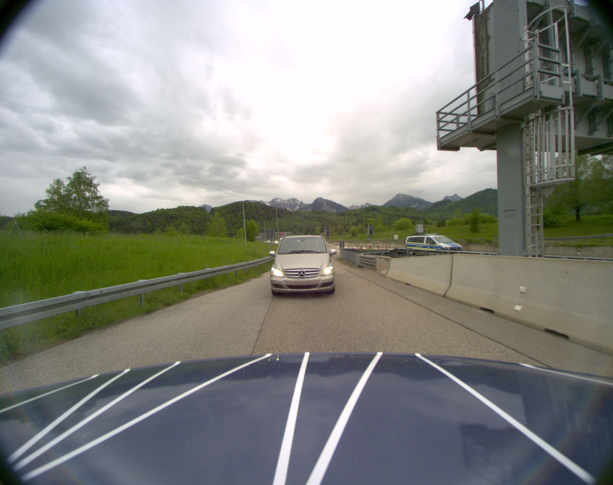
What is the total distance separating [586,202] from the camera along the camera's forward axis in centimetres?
3363

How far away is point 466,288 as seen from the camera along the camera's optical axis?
5088 millimetres

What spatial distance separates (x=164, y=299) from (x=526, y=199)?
11135 mm

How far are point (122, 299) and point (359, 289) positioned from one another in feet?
21.6

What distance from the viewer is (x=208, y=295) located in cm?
737

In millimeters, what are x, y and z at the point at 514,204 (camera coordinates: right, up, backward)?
(6150, 1195, -6394)

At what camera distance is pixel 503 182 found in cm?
661

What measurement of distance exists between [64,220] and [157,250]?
31.6 feet

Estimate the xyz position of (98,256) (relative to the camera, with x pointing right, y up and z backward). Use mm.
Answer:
(-8013, -434, -8226)

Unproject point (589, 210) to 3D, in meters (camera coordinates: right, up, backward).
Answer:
(44.49, 5.46, -33.97)

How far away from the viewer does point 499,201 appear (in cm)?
668

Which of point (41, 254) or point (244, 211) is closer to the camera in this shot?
point (41, 254)

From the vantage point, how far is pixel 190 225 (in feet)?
124

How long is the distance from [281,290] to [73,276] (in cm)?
660

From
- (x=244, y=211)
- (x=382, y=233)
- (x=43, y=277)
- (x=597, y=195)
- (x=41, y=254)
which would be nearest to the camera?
(x=43, y=277)

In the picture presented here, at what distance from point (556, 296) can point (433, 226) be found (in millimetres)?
77172

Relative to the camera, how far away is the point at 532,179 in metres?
6.03

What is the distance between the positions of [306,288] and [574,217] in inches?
2387

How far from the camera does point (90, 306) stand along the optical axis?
4180mm

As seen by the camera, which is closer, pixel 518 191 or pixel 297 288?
pixel 297 288

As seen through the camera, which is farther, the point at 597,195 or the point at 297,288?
the point at 597,195

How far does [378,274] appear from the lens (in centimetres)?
1023

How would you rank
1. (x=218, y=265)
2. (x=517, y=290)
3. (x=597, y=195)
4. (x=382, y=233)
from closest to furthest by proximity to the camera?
(x=517, y=290) → (x=218, y=265) → (x=597, y=195) → (x=382, y=233)
